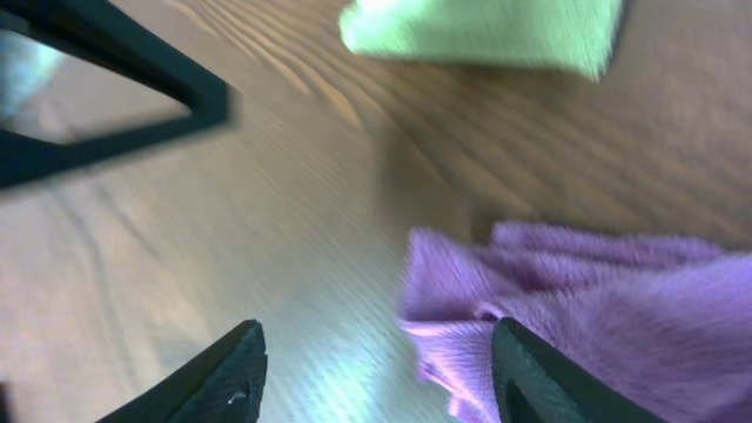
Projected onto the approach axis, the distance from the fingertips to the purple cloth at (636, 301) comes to 2.2 inches.
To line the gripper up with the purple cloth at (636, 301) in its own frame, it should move 4.3 inches to the right and 1.1 inches down.
